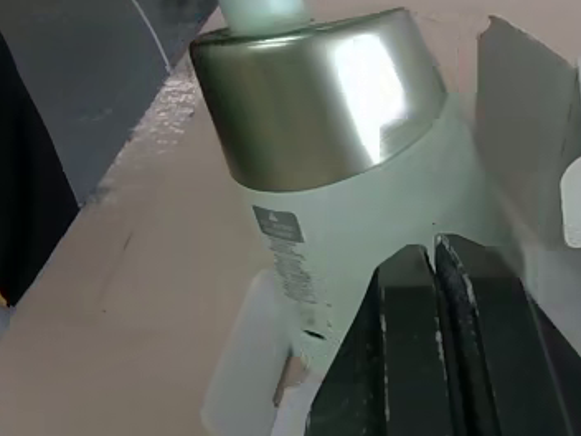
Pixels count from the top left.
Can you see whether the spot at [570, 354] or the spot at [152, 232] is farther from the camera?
The spot at [152, 232], I'd say.
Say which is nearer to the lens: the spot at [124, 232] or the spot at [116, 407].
The nearer one is the spot at [116, 407].
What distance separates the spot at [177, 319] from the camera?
About 240 mm from the camera.
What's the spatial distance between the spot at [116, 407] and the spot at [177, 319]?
Straight line: 37 mm.
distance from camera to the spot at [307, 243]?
It's 167 mm away.
